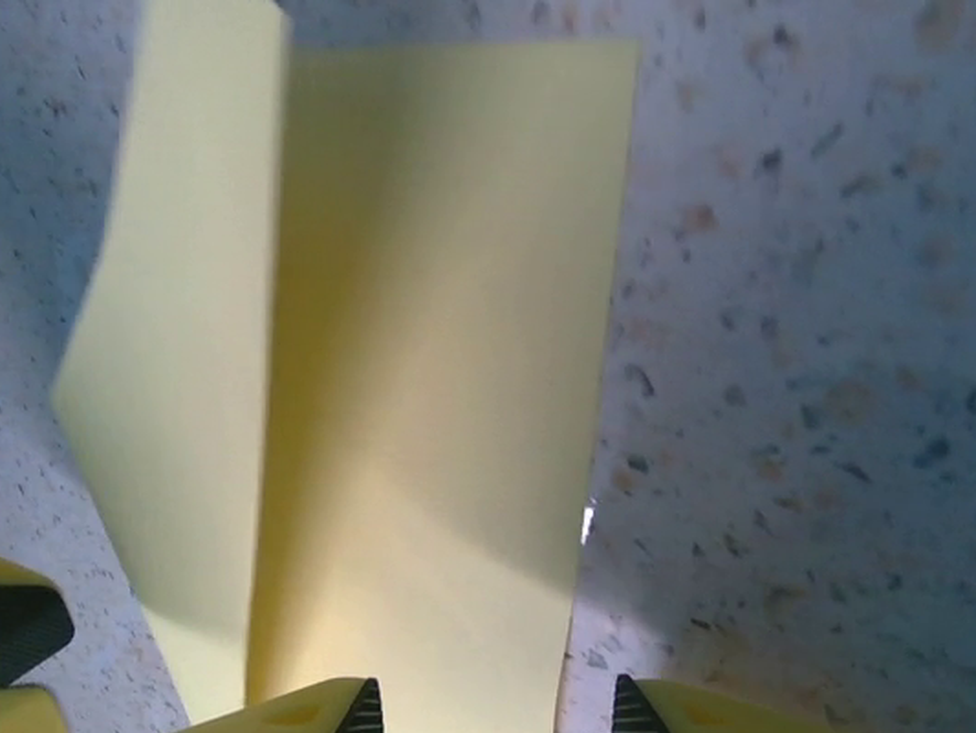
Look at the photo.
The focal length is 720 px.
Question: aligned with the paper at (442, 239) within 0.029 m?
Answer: No

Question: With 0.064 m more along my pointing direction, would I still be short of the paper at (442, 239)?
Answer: No

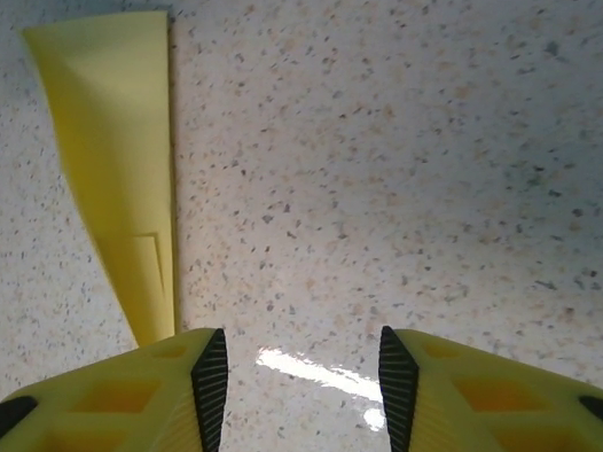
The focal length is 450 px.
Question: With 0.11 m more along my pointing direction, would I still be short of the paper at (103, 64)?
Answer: Yes

